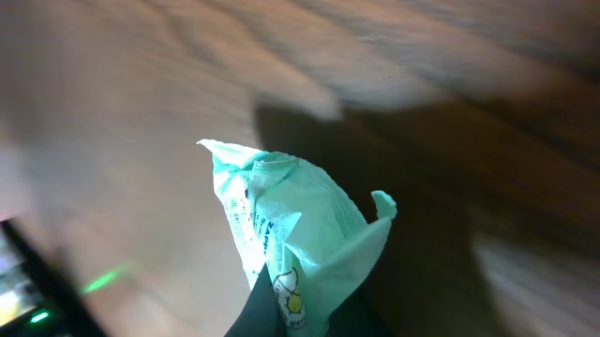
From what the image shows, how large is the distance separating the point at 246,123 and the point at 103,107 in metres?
0.120

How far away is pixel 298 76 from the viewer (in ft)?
0.332

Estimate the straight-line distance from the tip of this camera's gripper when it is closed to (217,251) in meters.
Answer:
0.083

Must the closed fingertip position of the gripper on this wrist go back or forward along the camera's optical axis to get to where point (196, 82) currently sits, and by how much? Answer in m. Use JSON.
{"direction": "forward", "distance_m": 0.036}

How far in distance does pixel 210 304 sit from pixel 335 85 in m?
0.161

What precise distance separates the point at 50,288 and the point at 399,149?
0.520 meters

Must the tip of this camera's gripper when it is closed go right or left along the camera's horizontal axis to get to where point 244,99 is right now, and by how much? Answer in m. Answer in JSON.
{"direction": "left", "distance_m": 0.020}

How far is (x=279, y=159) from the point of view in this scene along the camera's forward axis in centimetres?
9.7

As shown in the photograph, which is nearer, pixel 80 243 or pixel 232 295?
pixel 232 295

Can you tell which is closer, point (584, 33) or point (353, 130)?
point (584, 33)

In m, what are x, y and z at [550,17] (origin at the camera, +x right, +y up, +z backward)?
(0.053, 0.031, -0.063)

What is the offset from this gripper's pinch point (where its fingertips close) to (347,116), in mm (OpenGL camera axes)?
(16, 51, -1)

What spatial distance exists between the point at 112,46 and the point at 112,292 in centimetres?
24.9

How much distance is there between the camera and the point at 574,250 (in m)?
0.073

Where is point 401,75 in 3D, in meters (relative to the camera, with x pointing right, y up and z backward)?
(0.029, 0.025, -0.083)

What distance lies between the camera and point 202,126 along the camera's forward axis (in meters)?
0.138

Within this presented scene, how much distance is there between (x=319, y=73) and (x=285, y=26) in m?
0.019

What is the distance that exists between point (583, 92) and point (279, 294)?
0.255 feet

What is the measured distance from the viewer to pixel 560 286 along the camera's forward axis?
7.7 cm

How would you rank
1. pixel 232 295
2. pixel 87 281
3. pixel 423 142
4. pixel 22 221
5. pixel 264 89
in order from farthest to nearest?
pixel 22 221, pixel 87 281, pixel 232 295, pixel 264 89, pixel 423 142

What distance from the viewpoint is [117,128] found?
0.185m

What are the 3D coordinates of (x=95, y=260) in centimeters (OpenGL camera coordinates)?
(-20.0, -9.3, -29.9)

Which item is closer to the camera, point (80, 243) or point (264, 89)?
point (264, 89)

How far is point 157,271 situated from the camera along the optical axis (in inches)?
8.61

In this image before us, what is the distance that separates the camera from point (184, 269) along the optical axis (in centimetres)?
19.4

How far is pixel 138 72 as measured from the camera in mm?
154

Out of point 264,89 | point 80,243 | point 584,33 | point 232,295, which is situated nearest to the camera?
point 584,33
